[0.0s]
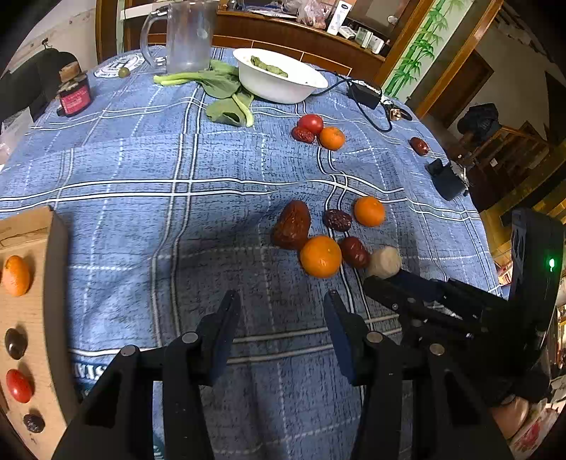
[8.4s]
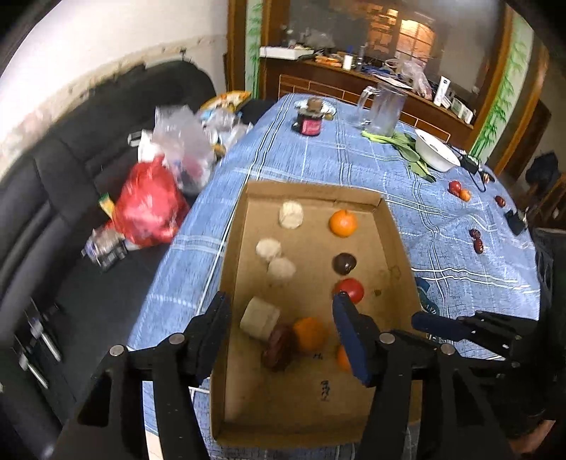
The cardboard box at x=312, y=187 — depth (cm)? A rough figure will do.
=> 29
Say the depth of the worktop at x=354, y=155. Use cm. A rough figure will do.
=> 42
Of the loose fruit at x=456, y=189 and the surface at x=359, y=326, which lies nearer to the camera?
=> surface at x=359, y=326
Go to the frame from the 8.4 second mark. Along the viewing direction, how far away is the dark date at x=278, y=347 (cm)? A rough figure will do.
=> 17
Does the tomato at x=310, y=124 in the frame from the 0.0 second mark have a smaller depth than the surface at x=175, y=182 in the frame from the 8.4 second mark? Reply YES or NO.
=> YES
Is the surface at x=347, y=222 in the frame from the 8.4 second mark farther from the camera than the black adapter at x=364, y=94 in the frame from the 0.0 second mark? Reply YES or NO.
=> NO
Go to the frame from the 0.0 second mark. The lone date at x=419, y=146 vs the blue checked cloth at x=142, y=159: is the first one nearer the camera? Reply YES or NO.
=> NO
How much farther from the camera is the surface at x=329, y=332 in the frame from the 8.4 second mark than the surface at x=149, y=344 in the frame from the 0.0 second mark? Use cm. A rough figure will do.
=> 9
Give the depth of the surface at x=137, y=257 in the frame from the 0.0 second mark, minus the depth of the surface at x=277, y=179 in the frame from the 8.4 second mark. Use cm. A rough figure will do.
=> -20
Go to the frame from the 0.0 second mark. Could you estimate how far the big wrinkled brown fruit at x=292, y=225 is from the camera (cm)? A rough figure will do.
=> 17
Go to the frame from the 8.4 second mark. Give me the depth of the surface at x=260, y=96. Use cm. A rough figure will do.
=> 117
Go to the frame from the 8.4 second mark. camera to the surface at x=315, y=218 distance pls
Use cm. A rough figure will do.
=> 30
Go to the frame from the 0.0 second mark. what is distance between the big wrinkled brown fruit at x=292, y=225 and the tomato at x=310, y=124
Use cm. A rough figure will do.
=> 16
